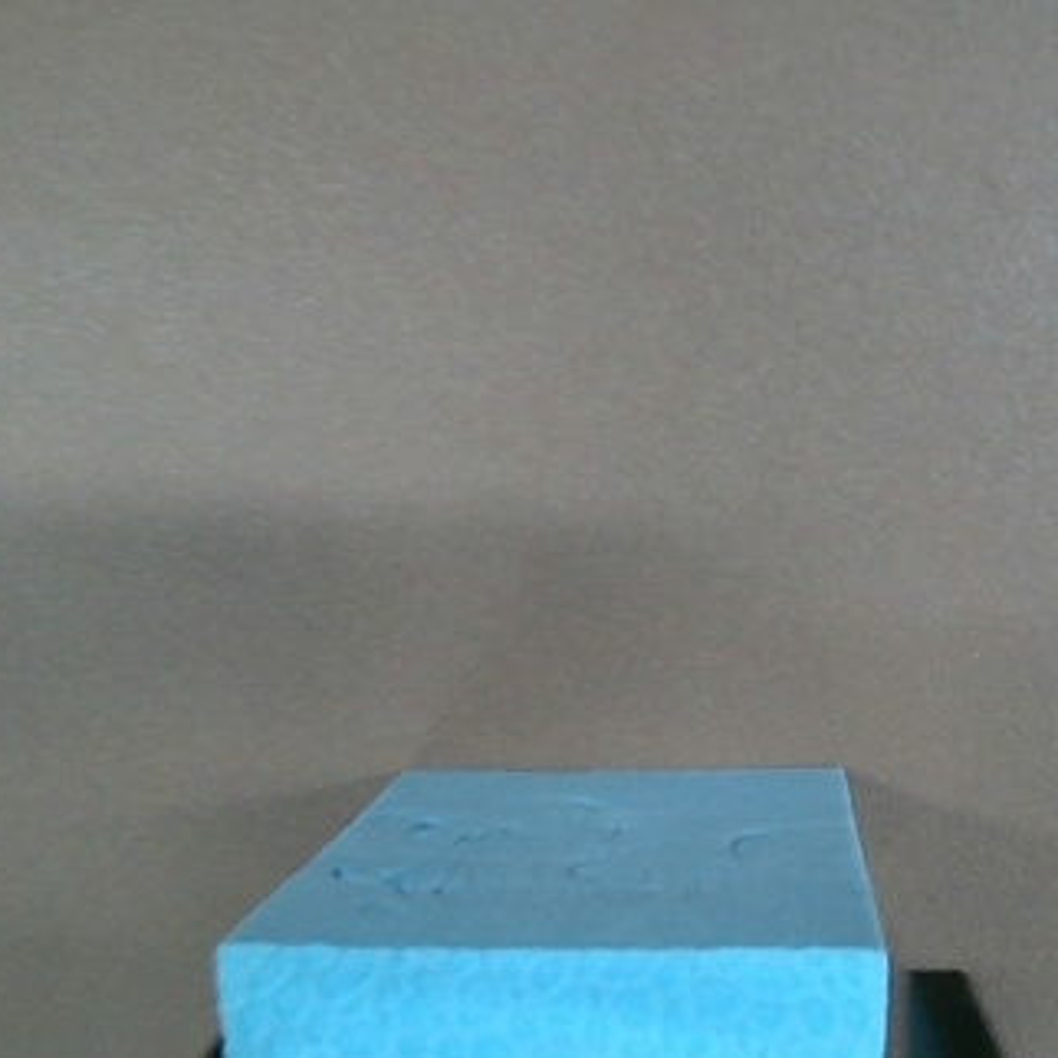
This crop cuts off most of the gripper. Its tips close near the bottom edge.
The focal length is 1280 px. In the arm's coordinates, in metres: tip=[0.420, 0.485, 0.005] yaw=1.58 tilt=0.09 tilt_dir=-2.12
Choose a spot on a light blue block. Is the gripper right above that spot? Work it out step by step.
Light blue block: at (560, 1046)
Spot straight below the gripper: (614, 1019)
Offset right in the image ~ 0.002 m
Offset up in the image ~ 0.020 m (measured parallel to the ground, though from here the point appears below the landing spot)
Image right, in the arm's axes = (cos(yaw), sin(yaw)) = (cos(1.58), sin(1.58)) = (-0.009, 1.000)
Image up, in the arm's axes = (-sin(yaw), cos(yaw)) = (-1.000, -0.009)
Move = offset right * image right + offset up * image up = 0.002 * (-0.009, 1.000) + 0.020 * (-1.000, -0.009) = (-0.020, 0.002) m
Goal = tip + move = (0.420, 0.485) + (-0.020, 0.002) = (0.400, 0.487) m
Length of the move = sqrt((-0.020)**2 + 0.002**2) = 0.02010 m
Lined up (within 0.02 m)? 0.02010 >= 0.02, so no
